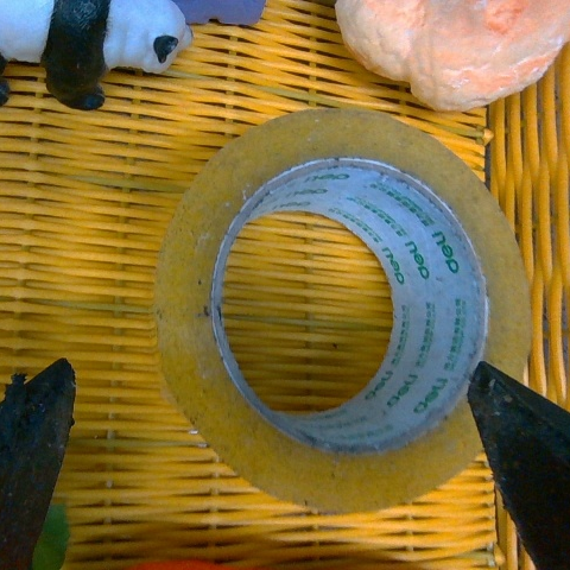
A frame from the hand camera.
> If this photo were printed on clear film and viewed from the back, would the tape be on the right or left of the panda toy?
left
> In the unaltered camera image, is the panda toy to the left or right of the gripper?
left
> Were the photo printed and hung upside down on a wall, which of the tape or the panda toy would be seen nearer the floor?
the panda toy
